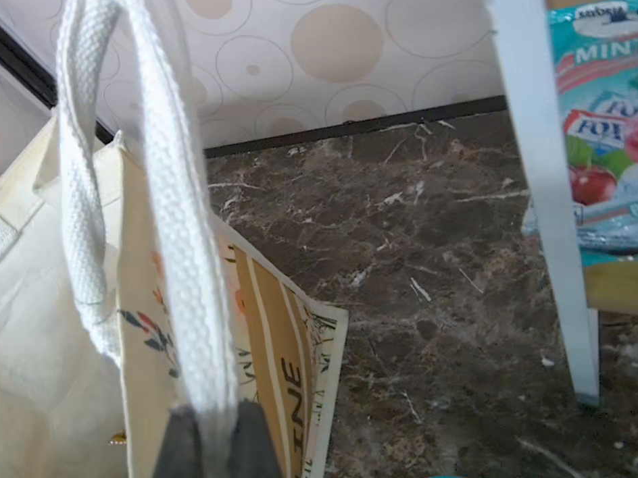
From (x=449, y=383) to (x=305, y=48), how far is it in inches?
14.02

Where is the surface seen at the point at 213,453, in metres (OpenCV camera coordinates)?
(-0.020, 0.035, 0.085)

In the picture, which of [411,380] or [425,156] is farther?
[425,156]

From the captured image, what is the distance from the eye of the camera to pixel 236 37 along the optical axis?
20.57 inches

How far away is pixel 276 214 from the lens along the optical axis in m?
0.56

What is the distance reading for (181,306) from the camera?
0.09 metres

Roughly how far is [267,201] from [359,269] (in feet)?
0.51

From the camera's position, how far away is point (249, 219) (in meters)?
0.57

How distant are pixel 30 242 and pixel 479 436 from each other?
13.60 inches

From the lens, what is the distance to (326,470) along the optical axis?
0.42 metres

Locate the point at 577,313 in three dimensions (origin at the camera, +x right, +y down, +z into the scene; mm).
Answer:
(118, 30, 256)

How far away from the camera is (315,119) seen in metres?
0.62

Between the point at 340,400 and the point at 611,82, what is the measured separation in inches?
11.96

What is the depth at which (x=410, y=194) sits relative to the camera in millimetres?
506

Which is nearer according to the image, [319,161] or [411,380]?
[411,380]

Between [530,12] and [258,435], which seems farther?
[530,12]

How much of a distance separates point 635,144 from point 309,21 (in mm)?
352

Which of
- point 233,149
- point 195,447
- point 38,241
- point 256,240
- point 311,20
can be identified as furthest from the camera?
point 233,149

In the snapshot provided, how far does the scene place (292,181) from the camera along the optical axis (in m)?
0.58

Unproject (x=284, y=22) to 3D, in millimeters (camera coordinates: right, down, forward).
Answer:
(-39, -233, 499)

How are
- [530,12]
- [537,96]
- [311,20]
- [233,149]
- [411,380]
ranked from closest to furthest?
[530,12] → [537,96] → [411,380] → [311,20] → [233,149]

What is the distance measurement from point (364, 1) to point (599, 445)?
39.3 centimetres

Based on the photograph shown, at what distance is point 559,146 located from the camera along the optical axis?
0.520 feet
